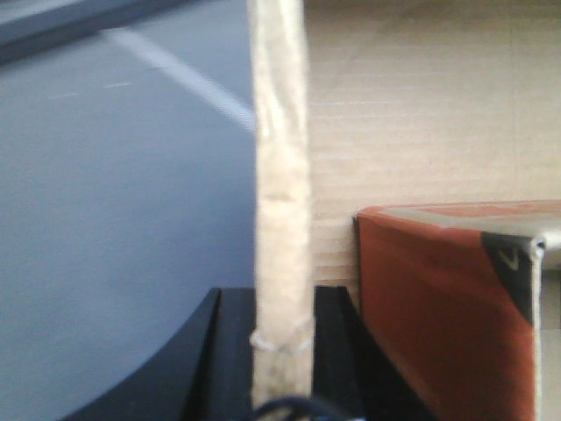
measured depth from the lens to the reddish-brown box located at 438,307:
4.5 in
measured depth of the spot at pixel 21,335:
17.6 in
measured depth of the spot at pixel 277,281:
3.1 in
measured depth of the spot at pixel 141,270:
20.0 in
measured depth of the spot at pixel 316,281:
10.1 in
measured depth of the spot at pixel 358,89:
10.0 in
